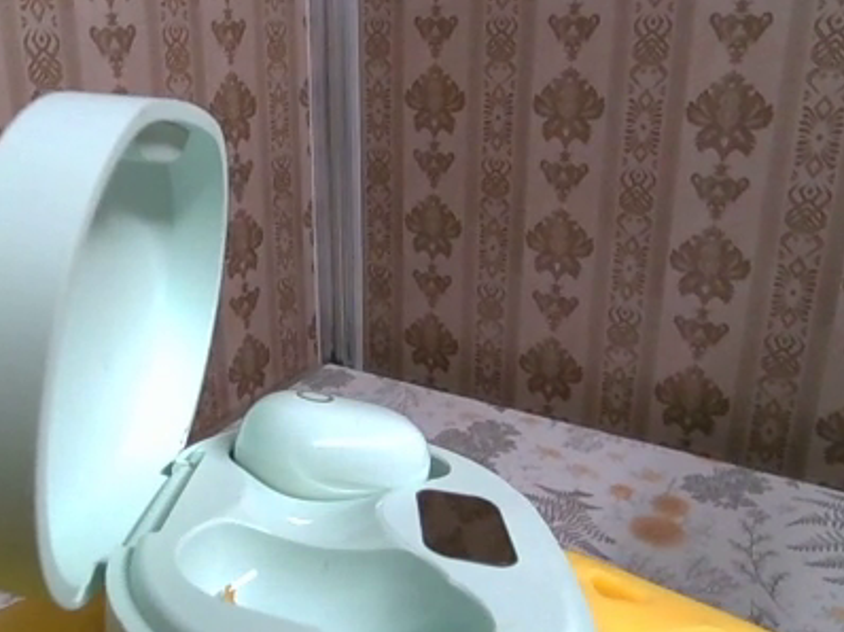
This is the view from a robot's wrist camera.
To make the lid's bounding box enclose the seated earbud at (306, 444) as well, do you extend it on the right or left side?
Answer:
right
If a vertical line is drawn on the image halfway between the seated earbud at (306, 444) and the lid, is the seated earbud at (306, 444) to its right or left?
Answer:
right
